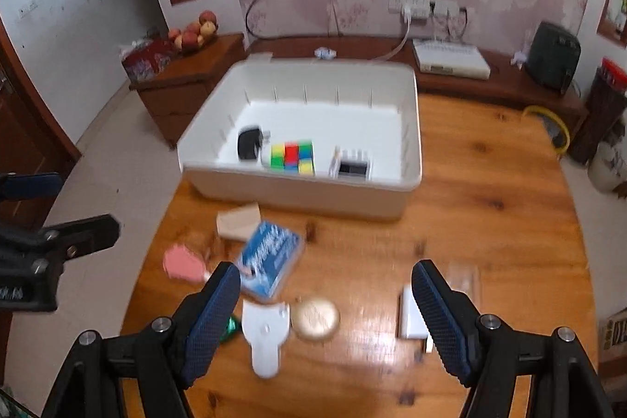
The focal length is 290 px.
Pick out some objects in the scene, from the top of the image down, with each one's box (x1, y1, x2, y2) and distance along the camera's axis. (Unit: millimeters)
1. white box: [177, 59, 422, 219]; 467 mm
2. colorful puzzle cube: [270, 141, 314, 176]; 342 mm
3. blue book: [235, 221, 304, 301]; 296 mm
4. pink brush: [163, 244, 210, 282]; 310 mm

